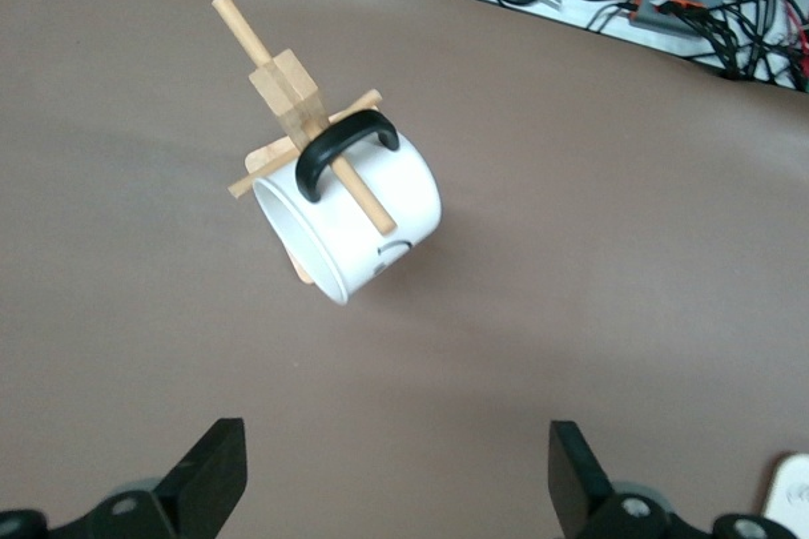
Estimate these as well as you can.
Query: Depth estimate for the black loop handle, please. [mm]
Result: approx. 267 mm
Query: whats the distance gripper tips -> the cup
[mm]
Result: approx. 156 mm
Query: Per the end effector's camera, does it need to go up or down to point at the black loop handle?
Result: up
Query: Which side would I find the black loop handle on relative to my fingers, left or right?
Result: left
